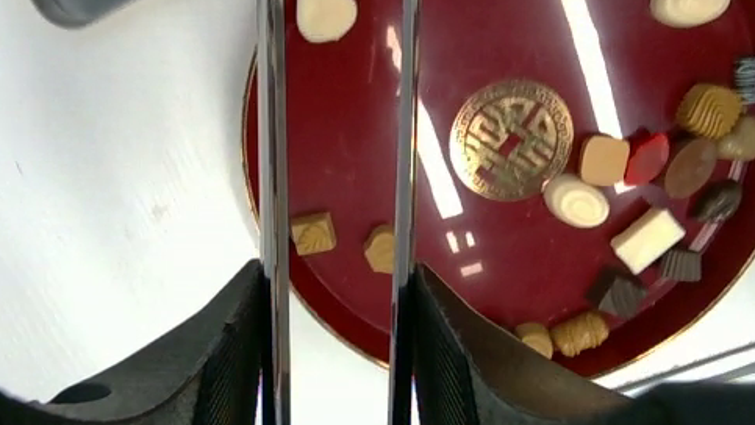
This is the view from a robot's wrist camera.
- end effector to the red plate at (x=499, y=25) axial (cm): 20.5
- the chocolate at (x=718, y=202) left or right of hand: right
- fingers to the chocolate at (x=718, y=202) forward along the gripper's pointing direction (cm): 14.0
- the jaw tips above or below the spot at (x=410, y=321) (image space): above
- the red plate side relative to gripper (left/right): right
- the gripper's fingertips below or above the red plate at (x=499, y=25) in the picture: below
